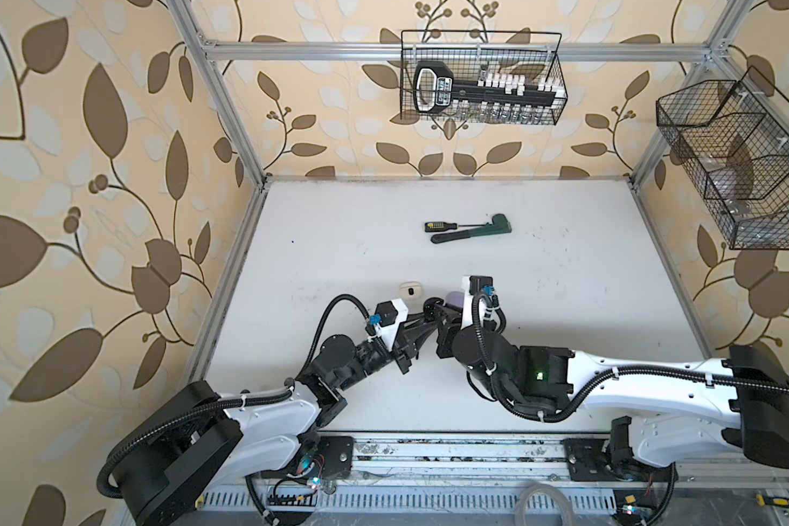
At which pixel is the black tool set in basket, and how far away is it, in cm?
(499, 94), 83.8 cm
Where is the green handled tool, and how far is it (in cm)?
(499, 224), 110.4 cm
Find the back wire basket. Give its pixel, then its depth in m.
(509, 87), 0.826 m
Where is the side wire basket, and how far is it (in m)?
(724, 132), 0.867 m
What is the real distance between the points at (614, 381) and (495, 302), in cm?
19.3
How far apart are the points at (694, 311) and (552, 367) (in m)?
0.687
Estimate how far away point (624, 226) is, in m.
1.115
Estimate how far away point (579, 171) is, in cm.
124.5
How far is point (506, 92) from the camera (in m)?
0.833
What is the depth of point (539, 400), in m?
0.525
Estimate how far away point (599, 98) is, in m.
1.045
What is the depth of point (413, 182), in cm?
122.7
